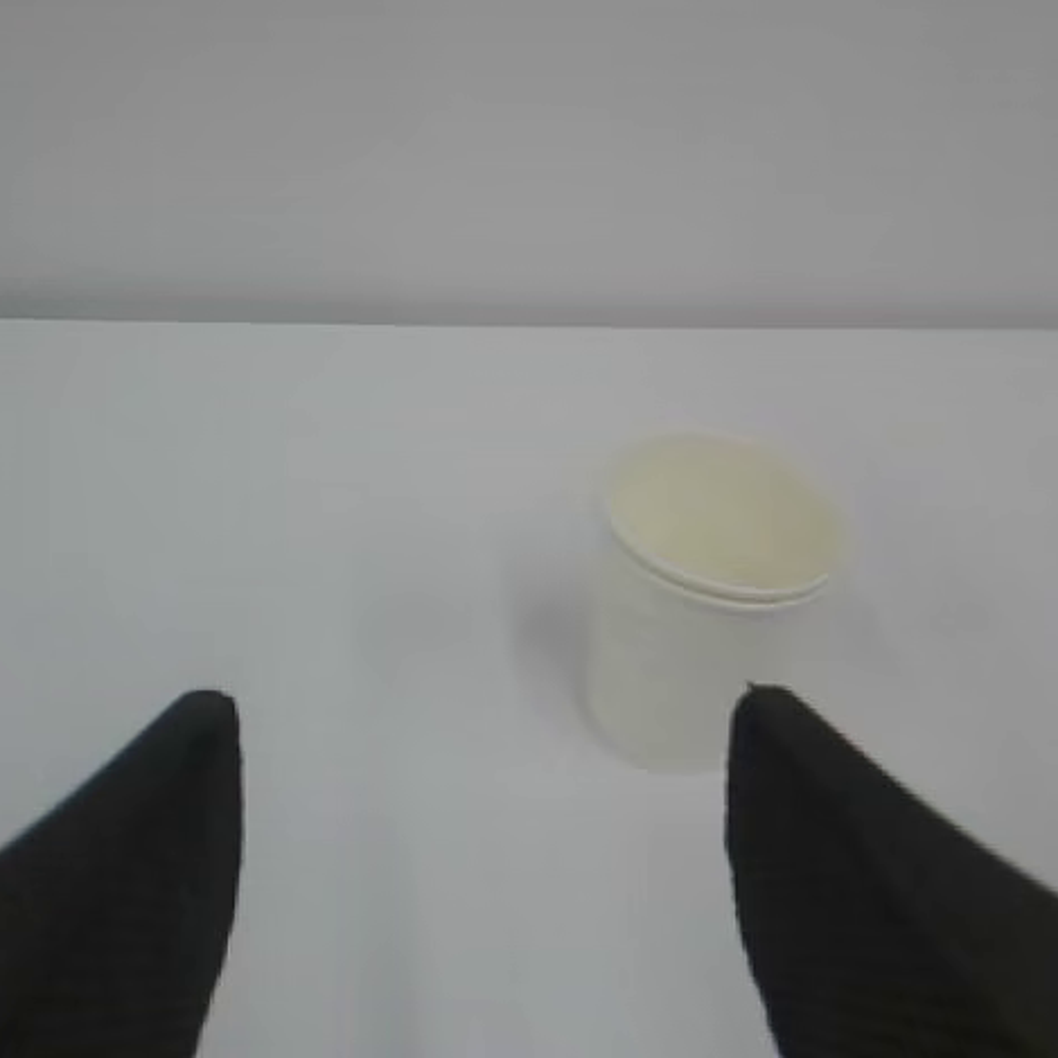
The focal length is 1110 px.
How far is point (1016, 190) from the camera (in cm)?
54.9
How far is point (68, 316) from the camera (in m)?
0.544
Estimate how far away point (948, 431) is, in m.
0.491
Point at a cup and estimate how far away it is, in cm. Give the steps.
Location: (725, 540)
Edges: (696, 769), (731, 437)
Apparent size = sqrt((731 - 696)^2 + (769 - 437)^2) = 334 px
Actual size: about 9.8 cm
Distance from the camera = focal length * actual size / apparent size = 1110 * 9.8 / 334 = 32.6 cm
